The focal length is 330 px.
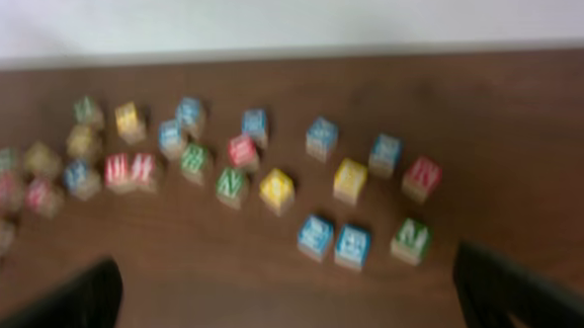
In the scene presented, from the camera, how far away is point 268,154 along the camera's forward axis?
0.443 meters

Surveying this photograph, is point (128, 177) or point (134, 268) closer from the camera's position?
point (134, 268)

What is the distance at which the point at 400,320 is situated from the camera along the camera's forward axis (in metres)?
0.341

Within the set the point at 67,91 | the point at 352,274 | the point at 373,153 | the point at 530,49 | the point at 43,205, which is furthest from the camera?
the point at 67,91

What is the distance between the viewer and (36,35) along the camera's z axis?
21.25 inches

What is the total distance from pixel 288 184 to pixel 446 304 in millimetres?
204

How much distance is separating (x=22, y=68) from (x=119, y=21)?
262mm

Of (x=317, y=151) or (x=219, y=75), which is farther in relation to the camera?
(x=219, y=75)

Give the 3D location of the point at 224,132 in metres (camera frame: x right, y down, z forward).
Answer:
(-0.098, -0.046, 0.468)

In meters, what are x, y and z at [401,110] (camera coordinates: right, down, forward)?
(0.147, -0.072, 0.447)

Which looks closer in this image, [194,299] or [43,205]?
[194,299]

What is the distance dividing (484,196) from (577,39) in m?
0.271

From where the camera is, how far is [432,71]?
0.468 metres

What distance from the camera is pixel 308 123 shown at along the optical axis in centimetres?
45.7

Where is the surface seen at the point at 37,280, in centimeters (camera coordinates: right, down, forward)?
(-32.4, 14.9, 40.4)

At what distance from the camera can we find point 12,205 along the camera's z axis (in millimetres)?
458

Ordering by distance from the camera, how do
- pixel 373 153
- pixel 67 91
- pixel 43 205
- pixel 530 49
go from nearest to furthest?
pixel 373 153, pixel 43 205, pixel 530 49, pixel 67 91

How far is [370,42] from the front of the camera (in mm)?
490

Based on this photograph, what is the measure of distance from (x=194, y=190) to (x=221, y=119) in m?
0.113

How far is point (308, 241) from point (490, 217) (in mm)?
205

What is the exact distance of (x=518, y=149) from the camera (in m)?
0.404

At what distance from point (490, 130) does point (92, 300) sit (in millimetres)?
458

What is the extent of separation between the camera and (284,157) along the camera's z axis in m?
0.439
